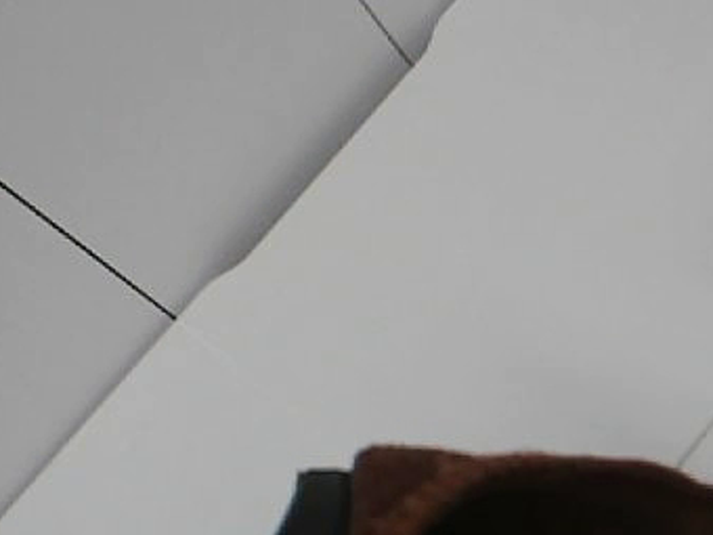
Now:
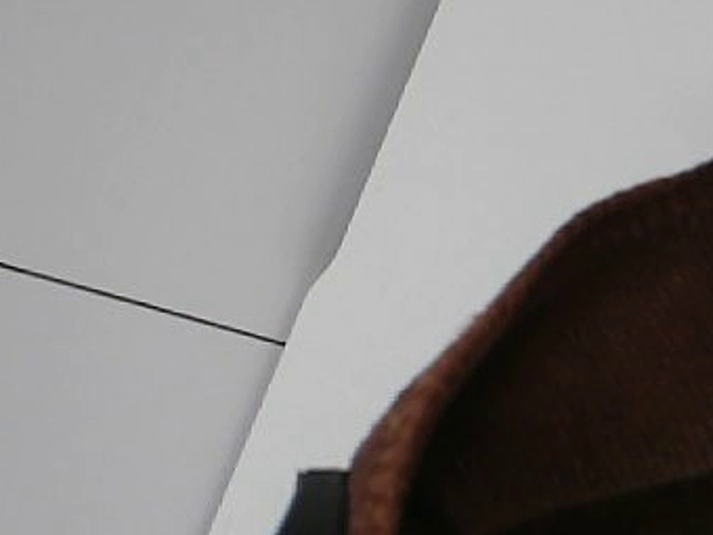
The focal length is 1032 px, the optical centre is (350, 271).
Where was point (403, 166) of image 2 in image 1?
[314, 212]
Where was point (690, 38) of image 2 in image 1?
[548, 183]
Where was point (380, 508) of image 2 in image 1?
on the gripper
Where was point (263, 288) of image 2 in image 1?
[175, 269]
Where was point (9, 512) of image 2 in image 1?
out of view
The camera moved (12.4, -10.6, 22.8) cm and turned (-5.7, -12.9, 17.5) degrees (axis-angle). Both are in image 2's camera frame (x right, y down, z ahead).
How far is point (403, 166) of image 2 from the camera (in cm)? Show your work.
Match in image 1: (314, 212)
Lens distortion: small
Corrected for the turn = (314, 212) rotated by (5.7, 12.9, -17.5) degrees = (513, 86)
Parallax in x = 513 - 403 = 110 px
Pixels from centre = 513 - 350 = 163 px
Depth = (focal length · move right - pixels from centre · move ahead) / parallax = (1032 · 12.4 - 163 · 22.8) / 110 = (12796.8 - 3716.4) / 110 = 9080.4 / 110 = 82.5 cm
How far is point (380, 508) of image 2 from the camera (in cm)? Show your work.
Match in image 1: it moves with the camera, so can't triangulate
Depth ≈ 10.1 cm
